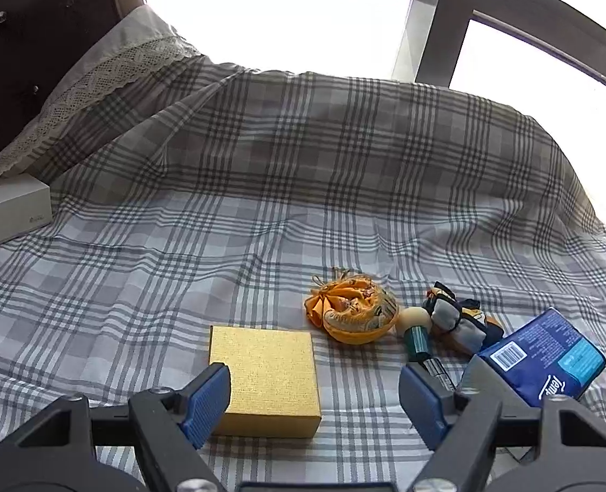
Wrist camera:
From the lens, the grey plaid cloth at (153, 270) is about 426 mm away.
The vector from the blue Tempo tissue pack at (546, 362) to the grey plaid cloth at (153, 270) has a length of 420 mm.
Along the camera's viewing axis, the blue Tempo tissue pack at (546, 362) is 325 mm out.
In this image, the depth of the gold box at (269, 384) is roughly 294 mm.
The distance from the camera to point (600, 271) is 597 mm.
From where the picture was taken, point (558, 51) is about 711 mm away.
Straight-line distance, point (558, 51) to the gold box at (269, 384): 928 mm.
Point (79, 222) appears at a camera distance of 481 mm.
